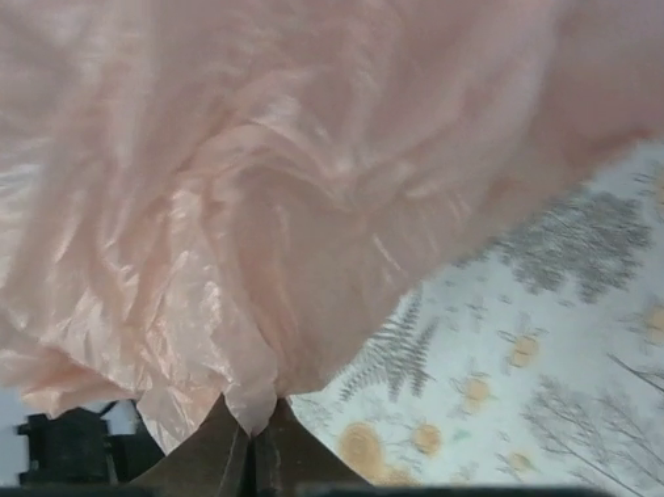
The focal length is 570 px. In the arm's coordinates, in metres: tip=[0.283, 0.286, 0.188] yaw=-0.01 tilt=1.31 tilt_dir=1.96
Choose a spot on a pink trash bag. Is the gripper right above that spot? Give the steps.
Pink trash bag: pixel (91, 258)
Going straight down, the gripper lands at: (254, 386)
Gap right in the image ≈ 0.001 m
Gap up in the image ≈ 0.026 m
Image right, in the arm's axes = (cos(yaw), sin(yaw)) = (cos(-0.01), sin(-0.01)) = (1.000, -0.010)
Image up, in the arm's axes = (-sin(yaw), cos(yaw)) = (0.010, 1.000)
Move = gap right · image right + gap up · image up = 0.001 · (1.000, -0.010) + 0.026 · (0.010, 1.000) = (0.001, 0.026) m
New position = tip + move = (0.283, 0.286) + (0.001, 0.026) = (0.284, 0.312) m
Distance to move = √(0.001² + 0.026²) = 0.026 m
Lined up (within 0.02 m)? 0.026 ≥ 0.02, so no
